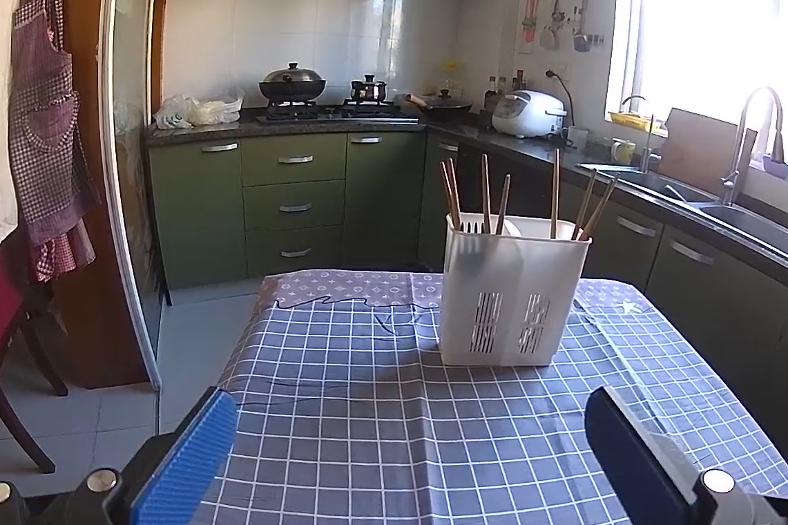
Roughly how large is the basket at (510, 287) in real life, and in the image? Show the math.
True span: about 16.7 cm
Edges: (509, 365), (519, 217)
Span in the image = sqrt((519 - 509)^2 + (365 - 217)^2) = 148 px
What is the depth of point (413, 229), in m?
2.220
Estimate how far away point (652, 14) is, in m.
1.387
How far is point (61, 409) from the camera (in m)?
1.115
